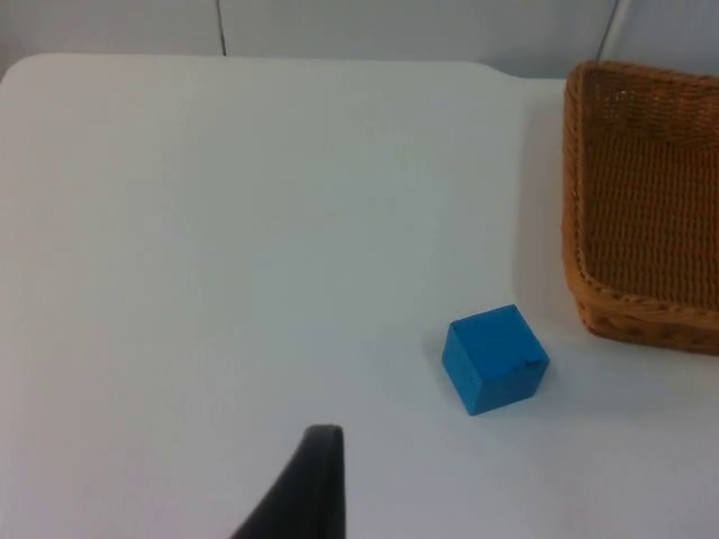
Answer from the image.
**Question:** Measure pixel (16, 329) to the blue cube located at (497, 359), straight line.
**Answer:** About 33.8 cm.

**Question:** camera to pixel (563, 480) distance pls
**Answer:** About 44.6 cm.

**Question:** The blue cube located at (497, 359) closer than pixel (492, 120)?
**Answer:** Yes.

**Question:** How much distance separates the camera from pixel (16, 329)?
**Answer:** About 49.5 cm.

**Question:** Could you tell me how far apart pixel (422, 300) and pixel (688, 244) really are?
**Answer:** About 22.8 cm.

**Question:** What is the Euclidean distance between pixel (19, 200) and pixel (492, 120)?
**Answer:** About 43.2 cm.

